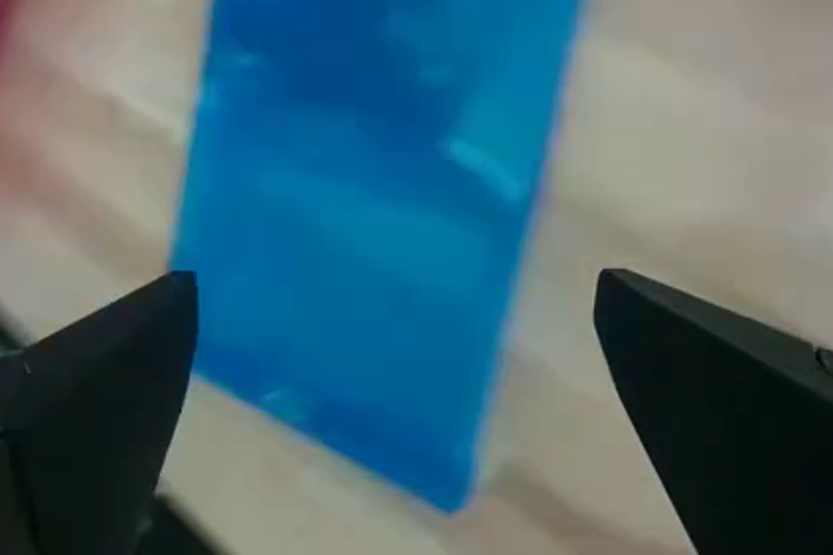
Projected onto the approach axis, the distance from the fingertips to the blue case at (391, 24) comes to 11.5 cm.
